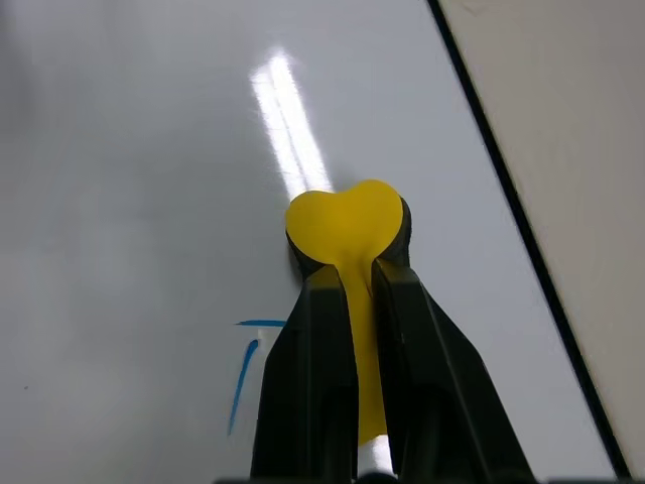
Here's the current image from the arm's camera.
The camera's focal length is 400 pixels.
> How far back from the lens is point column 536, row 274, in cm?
13.1 centimetres.
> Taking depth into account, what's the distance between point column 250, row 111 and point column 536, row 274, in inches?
4.4 inches.
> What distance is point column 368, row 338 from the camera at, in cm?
9.5 centimetres.
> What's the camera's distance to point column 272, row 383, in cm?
6.4 centimetres.
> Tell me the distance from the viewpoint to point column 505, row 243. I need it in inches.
5.2 inches.
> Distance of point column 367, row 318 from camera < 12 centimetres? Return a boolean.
True
